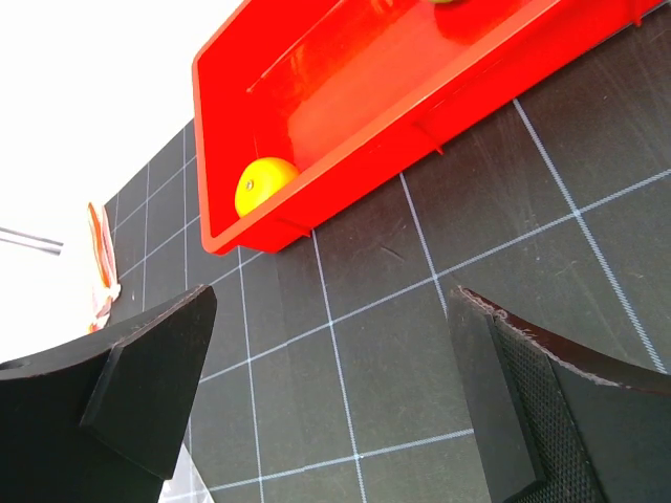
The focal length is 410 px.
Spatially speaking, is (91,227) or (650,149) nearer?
(650,149)

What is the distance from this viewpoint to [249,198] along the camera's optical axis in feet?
1.264

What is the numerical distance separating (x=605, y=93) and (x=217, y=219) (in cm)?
32.5

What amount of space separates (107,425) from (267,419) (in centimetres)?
31.9

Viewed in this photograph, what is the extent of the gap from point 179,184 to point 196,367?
1.722 feet

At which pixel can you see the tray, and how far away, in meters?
[367,105], 0.400 meters

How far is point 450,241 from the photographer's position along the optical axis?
311mm

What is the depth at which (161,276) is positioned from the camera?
0.566 metres

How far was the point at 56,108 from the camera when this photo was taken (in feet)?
1.977

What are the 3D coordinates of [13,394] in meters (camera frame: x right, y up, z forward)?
(-0.046, -0.021, 0.058)

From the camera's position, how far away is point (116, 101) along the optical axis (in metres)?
0.611

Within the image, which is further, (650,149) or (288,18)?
(288,18)

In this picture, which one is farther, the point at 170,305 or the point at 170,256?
the point at 170,256

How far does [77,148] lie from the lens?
67.3 cm

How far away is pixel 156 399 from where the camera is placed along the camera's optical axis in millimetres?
104

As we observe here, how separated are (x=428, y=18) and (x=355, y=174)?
178 mm

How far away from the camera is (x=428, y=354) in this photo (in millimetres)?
298

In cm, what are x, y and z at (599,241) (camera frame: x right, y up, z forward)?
(16.1, 0.6, 25.0)
